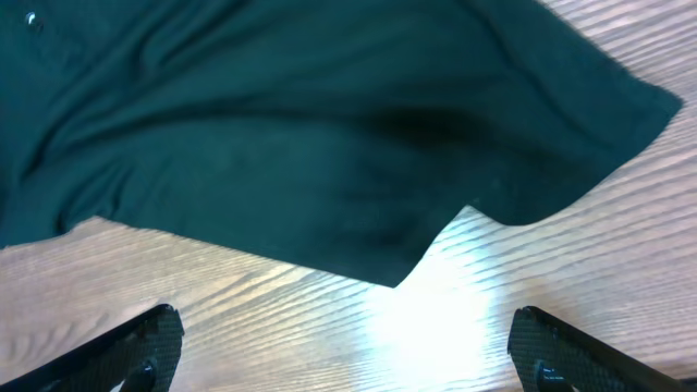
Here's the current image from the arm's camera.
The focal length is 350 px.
Prompt: Is the spot at pixel column 478, row 243 nearer than 0.19 metres to the camera or not? Answer yes or no.
Response: no

Prompt: Could you estimate how far the spot at pixel column 245, row 303 is from the camera in m? Roughly is fine. Leave out the unit.
Response: 0.34

Prompt: Can you tell if the spot at pixel column 497, row 17 is closer to the camera than the spot at pixel column 222, row 108? Answer yes or no.
Response: yes

Prompt: Hey, which is nearer the camera, the spot at pixel column 600, row 163 or the spot at pixel column 32, row 160?
Response: spot at pixel column 600, row 163

Prompt: Find the depth of the spot at pixel column 240, row 118. [m] Roughly is fine. Leave out the unit.
Response: 0.27

